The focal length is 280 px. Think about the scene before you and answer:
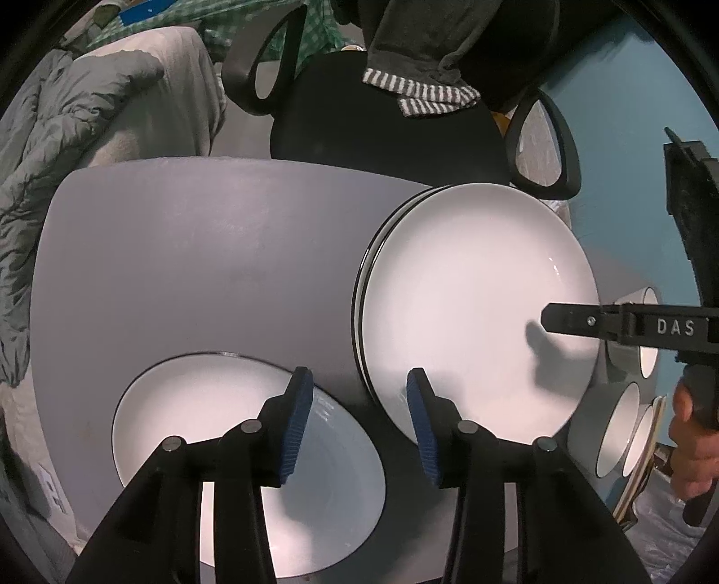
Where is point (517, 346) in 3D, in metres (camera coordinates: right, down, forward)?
(0.108, 0.030, 0.165)

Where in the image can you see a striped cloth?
(422,90)

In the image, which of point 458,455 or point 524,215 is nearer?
point 458,455

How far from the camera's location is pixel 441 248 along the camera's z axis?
0.155 metres

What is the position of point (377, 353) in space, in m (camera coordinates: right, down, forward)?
(0.010, 0.026, 0.139)

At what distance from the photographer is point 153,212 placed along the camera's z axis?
0.140 m

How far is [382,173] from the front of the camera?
41.1 cm

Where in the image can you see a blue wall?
[629, 112]

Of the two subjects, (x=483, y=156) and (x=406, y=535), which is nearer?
(x=406, y=535)

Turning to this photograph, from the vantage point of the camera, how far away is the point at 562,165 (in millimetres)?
321

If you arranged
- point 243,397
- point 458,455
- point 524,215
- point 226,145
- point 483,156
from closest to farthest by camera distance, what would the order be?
point 458,455
point 243,397
point 524,215
point 483,156
point 226,145

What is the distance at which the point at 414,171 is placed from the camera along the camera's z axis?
0.423m

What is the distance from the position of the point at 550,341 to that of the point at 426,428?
0.140 m

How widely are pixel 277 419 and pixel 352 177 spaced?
15.1 centimetres

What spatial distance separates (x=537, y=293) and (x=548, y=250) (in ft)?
0.106

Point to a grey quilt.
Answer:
(59,148)

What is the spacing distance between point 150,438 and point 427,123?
592 millimetres

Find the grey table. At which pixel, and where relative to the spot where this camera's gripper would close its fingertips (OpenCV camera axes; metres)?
(202, 251), offset (-0.096, -0.066, 0.018)

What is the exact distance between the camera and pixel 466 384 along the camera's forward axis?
0.508 feet

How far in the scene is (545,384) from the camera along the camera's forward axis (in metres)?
0.156

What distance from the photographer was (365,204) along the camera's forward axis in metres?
0.171
